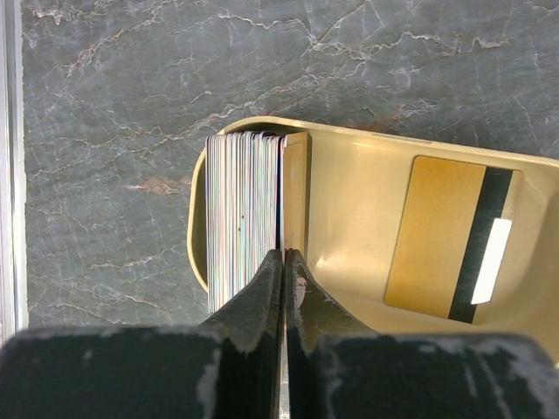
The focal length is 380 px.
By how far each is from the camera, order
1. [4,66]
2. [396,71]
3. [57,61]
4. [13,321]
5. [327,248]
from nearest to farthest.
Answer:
1. [396,71]
2. [327,248]
3. [57,61]
4. [4,66]
5. [13,321]

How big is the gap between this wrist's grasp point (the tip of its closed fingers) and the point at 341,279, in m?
0.080

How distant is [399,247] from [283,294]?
124 mm

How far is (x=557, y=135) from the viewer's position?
18.1 centimetres

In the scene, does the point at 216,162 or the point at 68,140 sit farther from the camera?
the point at 68,140

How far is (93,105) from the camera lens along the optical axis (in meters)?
0.246

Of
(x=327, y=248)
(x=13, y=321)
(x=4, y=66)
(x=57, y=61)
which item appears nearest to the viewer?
(x=327, y=248)

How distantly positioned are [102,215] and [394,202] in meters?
0.192

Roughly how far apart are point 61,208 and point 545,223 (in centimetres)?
29.9

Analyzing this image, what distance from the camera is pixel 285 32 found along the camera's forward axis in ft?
0.675

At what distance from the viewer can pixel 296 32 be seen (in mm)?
204

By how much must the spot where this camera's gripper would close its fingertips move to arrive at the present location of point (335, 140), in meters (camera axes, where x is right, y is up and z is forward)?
(0.029, 0.057, 0.056)

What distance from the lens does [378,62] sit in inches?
7.72

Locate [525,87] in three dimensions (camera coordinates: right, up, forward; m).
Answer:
(0.120, 0.060, 0.181)

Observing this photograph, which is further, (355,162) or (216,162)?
(355,162)

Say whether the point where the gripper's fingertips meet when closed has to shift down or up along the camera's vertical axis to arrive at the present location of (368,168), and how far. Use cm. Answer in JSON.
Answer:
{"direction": "up", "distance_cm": 4.1}

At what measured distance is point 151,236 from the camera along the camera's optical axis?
25.3 cm

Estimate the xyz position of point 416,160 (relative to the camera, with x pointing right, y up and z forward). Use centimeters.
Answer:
(7.1, 2.6, 19.6)

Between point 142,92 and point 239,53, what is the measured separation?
67mm

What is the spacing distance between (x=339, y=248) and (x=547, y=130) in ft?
0.395

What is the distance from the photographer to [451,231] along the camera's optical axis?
19.7 cm

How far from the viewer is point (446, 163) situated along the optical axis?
7.56 inches

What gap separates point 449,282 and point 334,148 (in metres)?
0.096

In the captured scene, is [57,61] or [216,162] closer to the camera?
[216,162]

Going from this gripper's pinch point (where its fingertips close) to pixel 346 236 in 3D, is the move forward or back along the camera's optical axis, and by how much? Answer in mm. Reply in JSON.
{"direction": "forward", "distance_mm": 64}

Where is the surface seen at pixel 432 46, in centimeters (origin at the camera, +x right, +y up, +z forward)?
(7.7, 8.2, 18.8)

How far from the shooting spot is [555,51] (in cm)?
17.4
